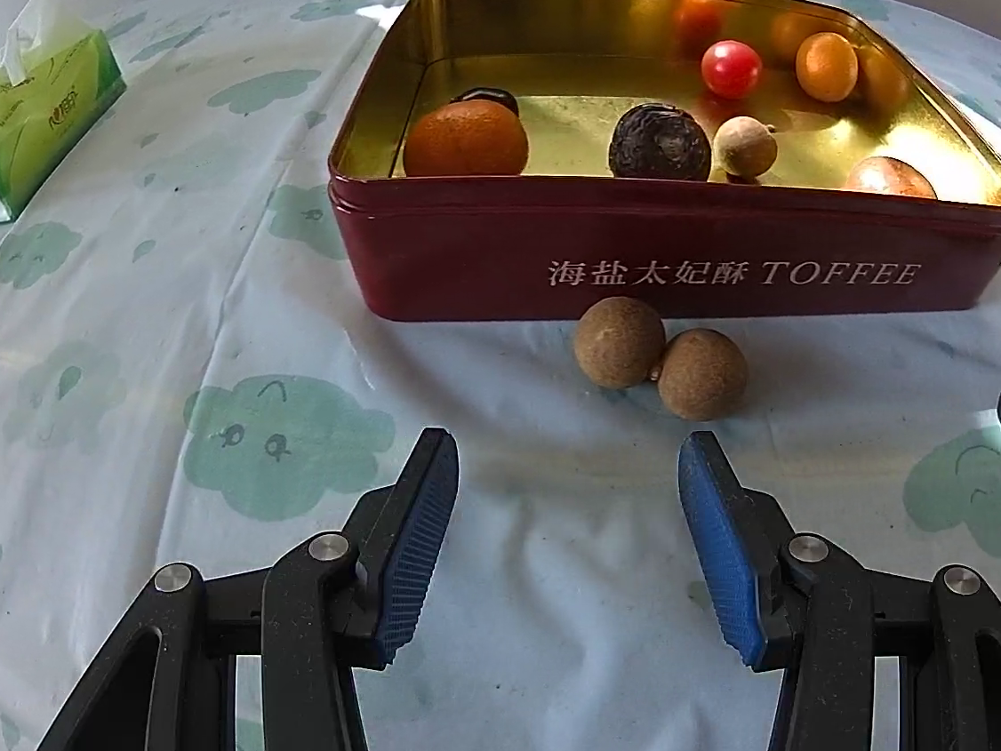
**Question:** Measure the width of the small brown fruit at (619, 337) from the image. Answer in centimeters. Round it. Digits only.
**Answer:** 2

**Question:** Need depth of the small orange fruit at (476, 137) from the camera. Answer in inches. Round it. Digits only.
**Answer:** 7

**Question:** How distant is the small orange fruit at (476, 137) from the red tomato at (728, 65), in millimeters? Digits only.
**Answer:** 142

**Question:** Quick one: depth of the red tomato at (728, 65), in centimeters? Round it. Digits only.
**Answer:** 24

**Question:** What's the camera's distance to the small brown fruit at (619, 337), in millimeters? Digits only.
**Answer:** 135

